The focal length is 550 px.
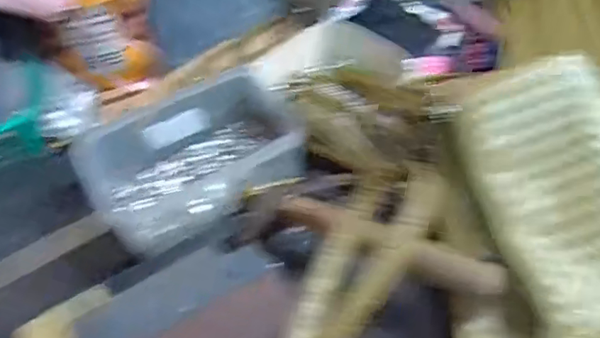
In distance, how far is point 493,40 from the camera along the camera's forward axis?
644 mm

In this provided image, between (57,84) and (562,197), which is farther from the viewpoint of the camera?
(57,84)

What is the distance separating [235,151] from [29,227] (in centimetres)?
23.5

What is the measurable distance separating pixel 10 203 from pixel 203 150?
0.702 ft

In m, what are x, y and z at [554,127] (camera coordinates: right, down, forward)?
(0.182, -0.030, 0.394)

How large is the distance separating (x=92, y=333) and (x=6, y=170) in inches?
11.88

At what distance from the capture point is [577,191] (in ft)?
1.24

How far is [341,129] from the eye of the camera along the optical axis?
1.583ft

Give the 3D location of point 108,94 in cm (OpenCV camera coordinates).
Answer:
(-23.1, -9.0, 66.2)

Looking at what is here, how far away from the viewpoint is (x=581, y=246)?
0.36 m

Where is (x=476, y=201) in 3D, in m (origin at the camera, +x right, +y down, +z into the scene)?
(0.126, 0.023, 0.391)

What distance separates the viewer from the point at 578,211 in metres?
0.37

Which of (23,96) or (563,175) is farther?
(23,96)

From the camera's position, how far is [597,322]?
34.3cm

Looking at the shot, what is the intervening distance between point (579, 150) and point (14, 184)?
54.6cm

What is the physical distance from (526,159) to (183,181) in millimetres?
337

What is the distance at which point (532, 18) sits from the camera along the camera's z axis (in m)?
0.64

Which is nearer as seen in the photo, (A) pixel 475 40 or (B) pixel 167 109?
(B) pixel 167 109

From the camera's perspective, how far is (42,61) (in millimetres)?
627

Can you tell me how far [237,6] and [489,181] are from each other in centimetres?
53.4

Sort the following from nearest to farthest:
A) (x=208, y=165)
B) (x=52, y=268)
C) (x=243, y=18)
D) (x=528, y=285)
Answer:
(x=528, y=285), (x=52, y=268), (x=208, y=165), (x=243, y=18)

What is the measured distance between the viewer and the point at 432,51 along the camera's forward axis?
67.0 centimetres

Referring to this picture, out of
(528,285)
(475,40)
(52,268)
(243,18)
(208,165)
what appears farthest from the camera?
(243,18)
